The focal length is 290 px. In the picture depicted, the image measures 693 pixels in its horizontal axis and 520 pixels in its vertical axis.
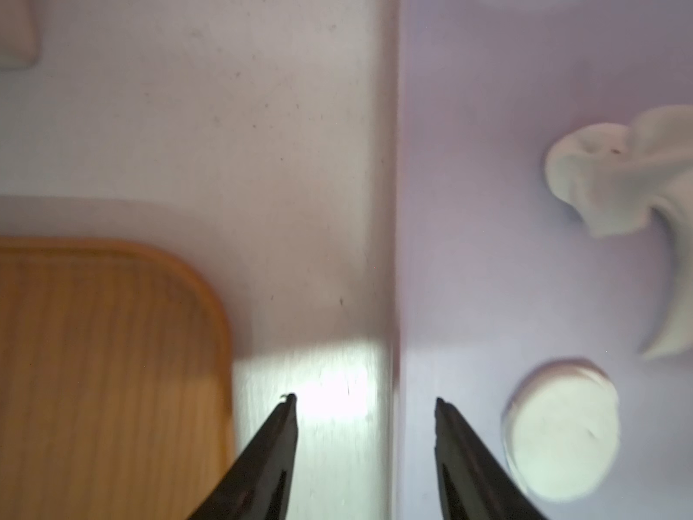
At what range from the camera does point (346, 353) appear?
0.126 meters

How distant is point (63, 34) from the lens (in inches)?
3.87

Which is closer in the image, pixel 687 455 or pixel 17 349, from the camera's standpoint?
pixel 17 349

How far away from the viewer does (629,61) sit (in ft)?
0.374

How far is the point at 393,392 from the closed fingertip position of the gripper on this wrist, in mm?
39

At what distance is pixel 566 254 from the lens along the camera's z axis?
12.5cm

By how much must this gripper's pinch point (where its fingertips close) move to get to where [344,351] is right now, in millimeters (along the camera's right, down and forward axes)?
(-6, -12, 30)

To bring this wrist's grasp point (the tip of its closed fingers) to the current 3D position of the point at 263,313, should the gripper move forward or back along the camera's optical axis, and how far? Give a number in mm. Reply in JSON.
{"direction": "forward", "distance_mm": 24}

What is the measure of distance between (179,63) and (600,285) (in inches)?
7.55

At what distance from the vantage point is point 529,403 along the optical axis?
13.6 cm

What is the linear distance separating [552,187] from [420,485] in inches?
5.59

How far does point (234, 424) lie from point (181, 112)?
115 mm

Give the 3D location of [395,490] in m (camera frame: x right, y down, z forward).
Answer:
(0.024, 0.102, 0.139)

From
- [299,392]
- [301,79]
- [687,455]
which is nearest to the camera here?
[301,79]

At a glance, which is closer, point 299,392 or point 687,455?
point 299,392

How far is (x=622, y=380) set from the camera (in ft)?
0.454

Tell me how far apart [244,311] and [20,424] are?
0.089 m

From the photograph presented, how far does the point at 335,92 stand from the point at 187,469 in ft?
0.501

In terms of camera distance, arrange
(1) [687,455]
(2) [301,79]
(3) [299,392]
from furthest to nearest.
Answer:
(1) [687,455] → (3) [299,392] → (2) [301,79]

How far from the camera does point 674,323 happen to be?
136 millimetres

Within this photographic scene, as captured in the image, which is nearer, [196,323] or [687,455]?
[196,323]

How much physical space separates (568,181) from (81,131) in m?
0.185

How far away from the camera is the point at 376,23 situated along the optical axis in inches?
4.11

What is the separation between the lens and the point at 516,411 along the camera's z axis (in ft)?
0.447

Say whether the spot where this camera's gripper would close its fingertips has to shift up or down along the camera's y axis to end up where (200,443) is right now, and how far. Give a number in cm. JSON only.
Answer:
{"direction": "down", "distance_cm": 2.1}

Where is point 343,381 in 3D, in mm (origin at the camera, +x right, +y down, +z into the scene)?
(-1, 49, 128)

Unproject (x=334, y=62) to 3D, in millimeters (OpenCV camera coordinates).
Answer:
(-4, -68, 106)
